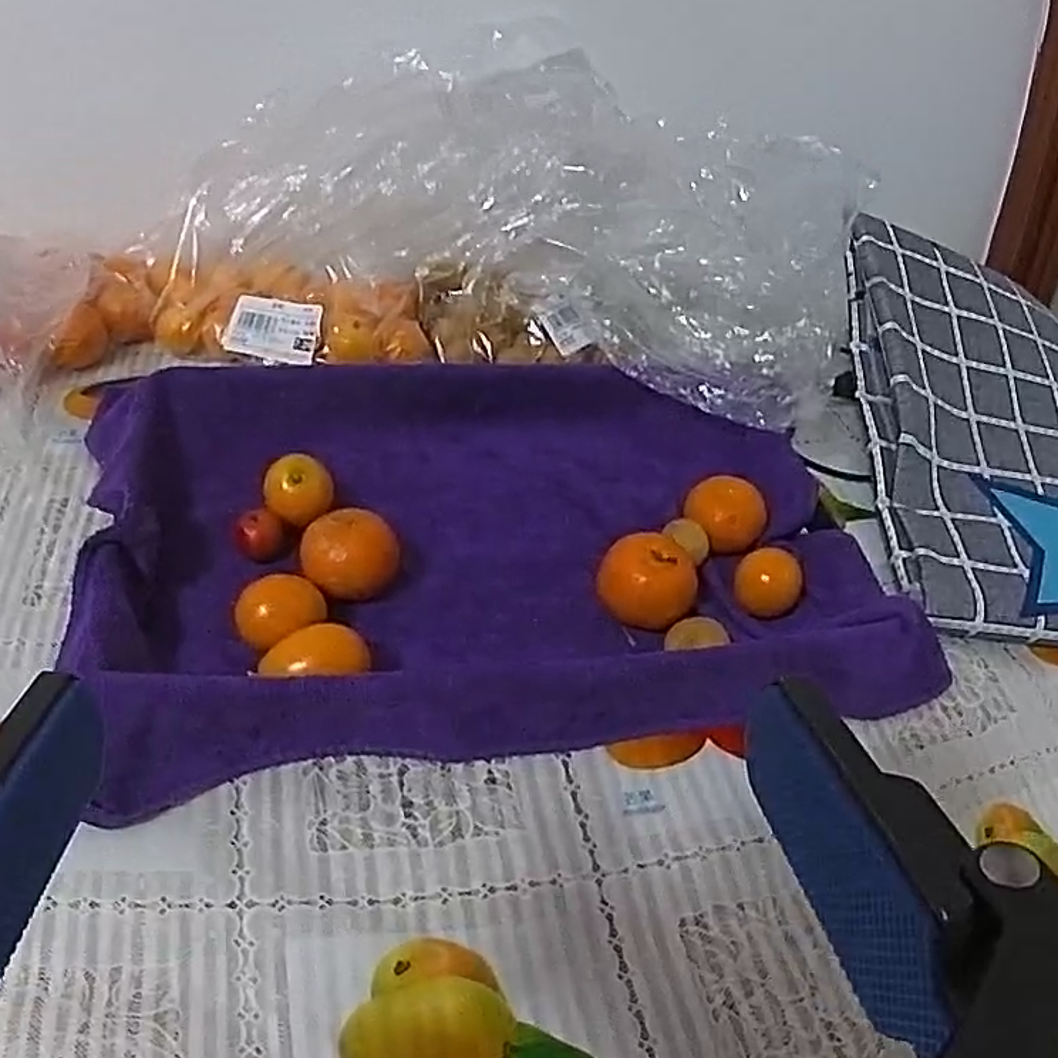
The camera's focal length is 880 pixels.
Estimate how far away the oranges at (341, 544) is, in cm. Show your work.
True size ≈ 3.9 cm
Edges: (316, 523), (387, 585)
Size in pixels = √((387 − 316)² + (585 − 523)²) = 94 px
Distance from the camera = focal length × true size ÷ size in pixels = 880 × 3.9 ÷ 94 = 36.5 cm
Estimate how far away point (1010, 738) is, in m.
0.318
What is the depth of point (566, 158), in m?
0.506
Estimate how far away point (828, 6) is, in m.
0.547
